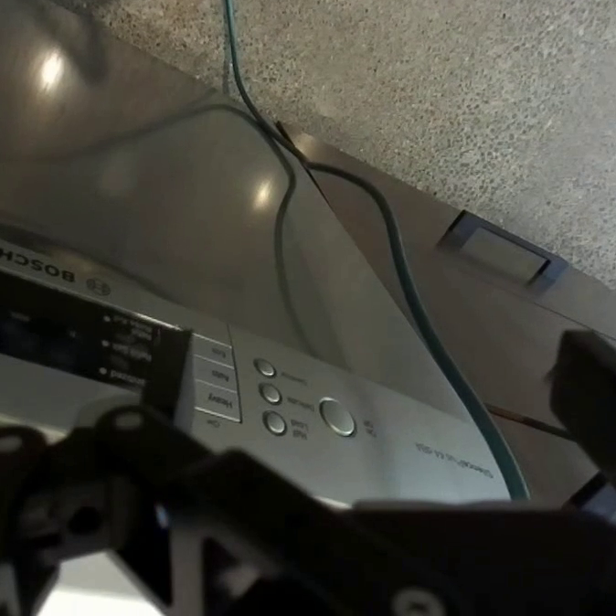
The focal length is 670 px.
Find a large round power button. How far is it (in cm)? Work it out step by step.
Pixel: (337, 416)
Edges: (320, 401), (354, 434)
Span in the image = √((354 - 320)² + (434 - 401)²) = 47 px
Real span ≈ 2.3 cm
Distance from the camera = focal length · real span / span in the image = 670 · 2.3 / 47 = 32.8 cm
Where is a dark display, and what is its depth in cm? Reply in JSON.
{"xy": [14, 315], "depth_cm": 26.4}
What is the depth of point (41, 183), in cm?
41.3
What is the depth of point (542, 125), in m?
1.143
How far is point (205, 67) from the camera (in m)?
0.987
